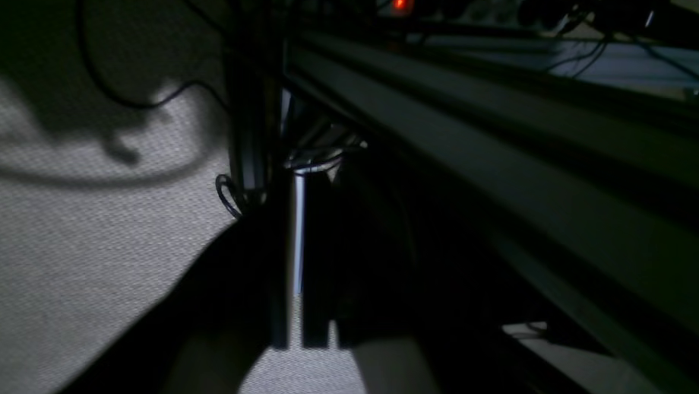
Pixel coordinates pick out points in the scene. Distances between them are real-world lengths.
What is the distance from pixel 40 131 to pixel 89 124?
6.4cm

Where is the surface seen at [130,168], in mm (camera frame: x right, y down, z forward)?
(-314, -41, 569)

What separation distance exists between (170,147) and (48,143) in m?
0.16

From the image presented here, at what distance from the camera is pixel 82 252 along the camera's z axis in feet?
1.94

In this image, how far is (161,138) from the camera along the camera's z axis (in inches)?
22.27

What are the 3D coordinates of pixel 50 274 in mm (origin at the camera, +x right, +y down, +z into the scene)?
(-463, 118, 590)

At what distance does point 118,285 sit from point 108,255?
5.6cm

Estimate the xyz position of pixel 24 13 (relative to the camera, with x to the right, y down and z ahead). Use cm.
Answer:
(-39.3, -22.2, 47.9)

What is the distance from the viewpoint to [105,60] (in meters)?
0.52

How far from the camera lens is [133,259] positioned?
61.6cm

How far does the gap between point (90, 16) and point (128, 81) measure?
82 mm

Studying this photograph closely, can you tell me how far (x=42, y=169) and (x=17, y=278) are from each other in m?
0.19

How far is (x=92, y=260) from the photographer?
0.60m

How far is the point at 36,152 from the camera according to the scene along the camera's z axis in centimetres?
53.1

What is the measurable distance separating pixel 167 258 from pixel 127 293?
0.09m

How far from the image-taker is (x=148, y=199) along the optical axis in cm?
59.0

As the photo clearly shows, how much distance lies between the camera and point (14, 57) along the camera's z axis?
490 mm

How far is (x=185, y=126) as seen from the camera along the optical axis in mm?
568
